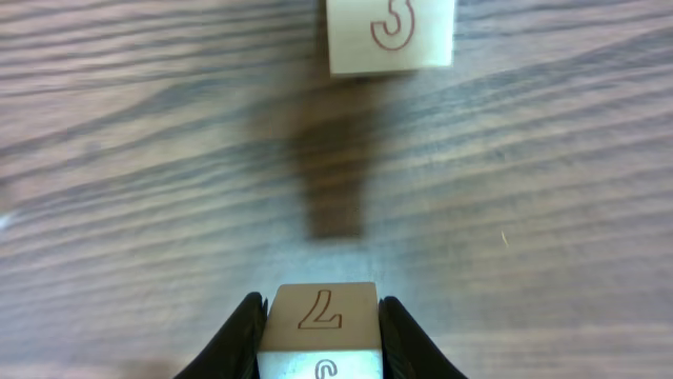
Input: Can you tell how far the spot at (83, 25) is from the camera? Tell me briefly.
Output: Around 109 mm.
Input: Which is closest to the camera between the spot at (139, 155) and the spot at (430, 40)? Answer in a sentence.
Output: The spot at (430, 40) is closer to the camera.
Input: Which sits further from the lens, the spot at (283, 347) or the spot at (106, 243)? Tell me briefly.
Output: The spot at (106, 243), by depth.
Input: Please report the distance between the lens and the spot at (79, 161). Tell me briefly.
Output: Roughly 126 mm.
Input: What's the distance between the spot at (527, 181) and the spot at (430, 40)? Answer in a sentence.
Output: It's about 72 mm.
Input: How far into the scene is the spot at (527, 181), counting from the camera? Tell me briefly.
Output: Maybe 124 mm.
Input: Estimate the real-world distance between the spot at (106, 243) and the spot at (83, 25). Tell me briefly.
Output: About 82 mm, straight-line.
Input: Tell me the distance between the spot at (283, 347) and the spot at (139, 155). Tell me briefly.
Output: ~91 mm
